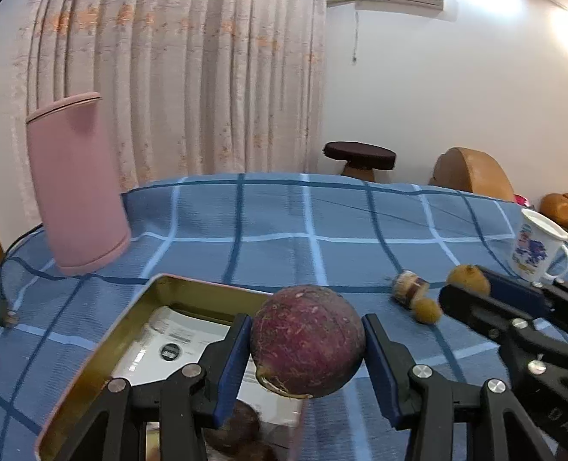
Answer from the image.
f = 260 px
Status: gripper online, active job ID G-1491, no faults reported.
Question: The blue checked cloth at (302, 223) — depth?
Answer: ~38.7 cm.

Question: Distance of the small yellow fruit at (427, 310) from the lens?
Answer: ~22.1 cm.

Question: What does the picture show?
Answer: A black gripper holds a round purple-red object over a table with a blue checked cloth, near an open box, a pink container, a mug and a few small items.

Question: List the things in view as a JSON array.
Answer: ["black gripper", "round purple-red object", "open box", "pink container", "blue checked cloth", "patterned white mug", "small yellow-brown round objects", "small brown cylinder", "dark-topped stool", "brown chair back", "curtain"]

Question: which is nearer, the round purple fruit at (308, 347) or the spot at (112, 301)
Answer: The round purple fruit at (308, 347).

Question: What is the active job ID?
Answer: G-1491

